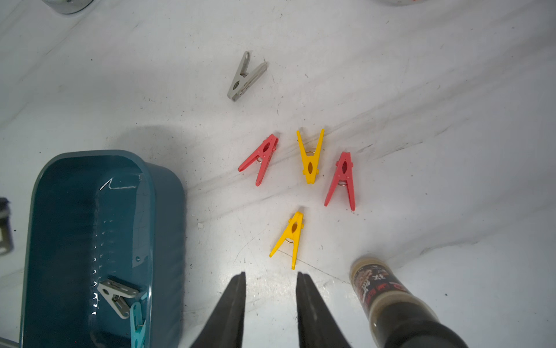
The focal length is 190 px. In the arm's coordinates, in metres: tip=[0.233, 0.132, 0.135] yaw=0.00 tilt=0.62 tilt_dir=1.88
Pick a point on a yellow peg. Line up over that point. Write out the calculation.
Yellow peg: at (290, 238)
Where the gripper would land: (295, 239)
Error right in the image: about -0.005 m
Error up in the image: about 0.001 m
Image right, in the arm's axes = (cos(yaw), sin(yaw)) = (cos(0.00), sin(0.00)) = (1.000, 0.000)
Image up, in the arm's axes = (-sin(yaw), cos(yaw)) = (0.000, 1.000)
Move = error right * image right + error up * image up = -0.005 * (1.000, 0.000) + 0.001 * (0.000, 1.000) = (-0.005, 0.001) m
Target = tip + move = (0.233, 0.132) + (-0.005, 0.001) = (0.228, 0.133) m
Distance to move = sqrt((-0.005)^2 + 0.001^2) = 0.005 m
Lined up before the move (within 0.02 m)? 0.005 < 0.02, so yes
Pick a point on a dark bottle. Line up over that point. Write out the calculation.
Dark bottle: at (388, 301)
Where the gripper would land: (295, 239)
Error right in the image: about 0.066 m
Error up in the image: about -0.021 m
Image right, in the arm's axes = (cos(yaw), sin(yaw)) = (cos(0.00), sin(0.00)) = (1.000, 0.000)
Image up, in the arm's axes = (-sin(yaw), cos(yaw)) = (0.000, 1.000)
Move = error right * image right + error up * image up = 0.066 * (1.000, 0.000) + (-0.021) * (0.000, 1.000) = (0.066, -0.021) m
Target = tip + move = (0.233, 0.132) + (0.066, -0.021) = (0.299, 0.111) m
Distance to move = sqrt(0.066^2 + (-0.021)^2) = 0.069 m
Lined up before the move (within 0.02 m)? 0.069 >= 0.02, so no
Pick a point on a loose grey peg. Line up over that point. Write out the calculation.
Loose grey peg: at (245, 78)
Where the gripper would land: (295, 239)
Error right in the image: about -0.060 m
Error up in the image: about 0.174 m
Image right, in the arm's axes = (cos(yaw), sin(yaw)) = (cos(0.00), sin(0.00)) = (1.000, 0.000)
Image up, in the arm's axes = (-sin(yaw), cos(yaw)) = (0.000, 1.000)
Move = error right * image right + error up * image up = -0.060 * (1.000, 0.000) + 0.174 * (0.000, 1.000) = (-0.060, 0.174) m
Target = tip + move = (0.233, 0.132) + (-0.060, 0.174) = (0.173, 0.306) m
Distance to move = sqrt((-0.060)^2 + 0.174^2) = 0.184 m
Lined up before the move (within 0.02 m)? 0.184 >= 0.02, so no
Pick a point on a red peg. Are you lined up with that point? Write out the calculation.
Red peg: at (261, 159)
Where the gripper would land: (295, 239)
Error right in the image: about -0.040 m
Error up in the image: about 0.082 m
Image right, in the arm's axes = (cos(yaw), sin(yaw)) = (cos(0.00), sin(0.00)) = (1.000, 0.000)
Image up, in the arm's axes = (-sin(yaw), cos(yaw)) = (0.000, 1.000)
Move = error right * image right + error up * image up = -0.040 * (1.000, 0.000) + 0.082 * (0.000, 1.000) = (-0.040, 0.082) m
Target = tip + move = (0.233, 0.132) + (-0.040, 0.082) = (0.193, 0.214) m
Distance to move = sqrt((-0.040)^2 + 0.082^2) = 0.091 m
Lined up (within 0.02 m)? 0.091 >= 0.02, so no
